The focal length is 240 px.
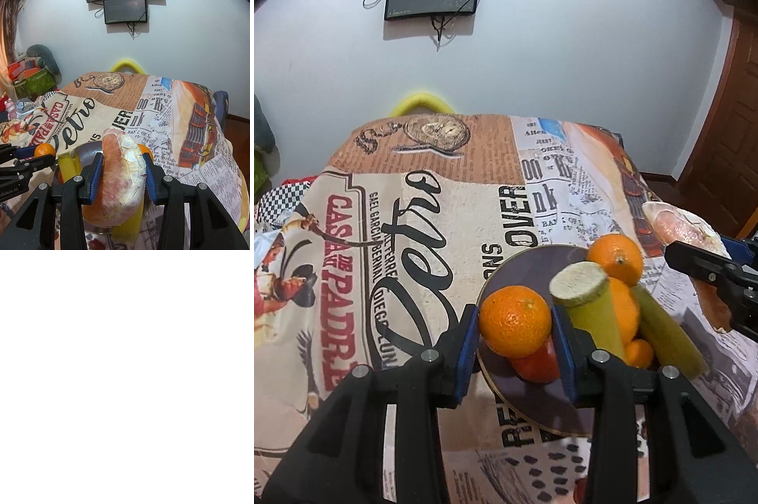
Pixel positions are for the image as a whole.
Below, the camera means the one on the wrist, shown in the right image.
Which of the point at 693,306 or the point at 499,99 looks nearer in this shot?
the point at 693,306

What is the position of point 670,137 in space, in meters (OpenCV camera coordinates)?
(1.330, -0.938, 1.434)

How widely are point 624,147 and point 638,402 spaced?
179.1cm

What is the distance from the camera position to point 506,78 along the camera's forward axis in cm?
95.2

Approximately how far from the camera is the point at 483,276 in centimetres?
24.0

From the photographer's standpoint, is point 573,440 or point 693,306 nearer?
point 573,440

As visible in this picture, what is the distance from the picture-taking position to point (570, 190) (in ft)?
1.159

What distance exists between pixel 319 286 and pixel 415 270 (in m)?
0.103

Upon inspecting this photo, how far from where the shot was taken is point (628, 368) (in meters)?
0.066

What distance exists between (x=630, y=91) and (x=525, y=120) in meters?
1.194

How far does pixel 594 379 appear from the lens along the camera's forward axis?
0.221 feet

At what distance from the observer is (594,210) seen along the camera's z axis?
1.075ft

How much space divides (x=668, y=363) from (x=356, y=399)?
215mm

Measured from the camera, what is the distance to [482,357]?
0.162 metres

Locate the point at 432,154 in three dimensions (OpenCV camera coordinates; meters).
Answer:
(-0.119, -0.154, 0.346)

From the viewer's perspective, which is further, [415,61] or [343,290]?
[415,61]

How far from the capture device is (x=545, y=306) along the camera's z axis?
111 mm
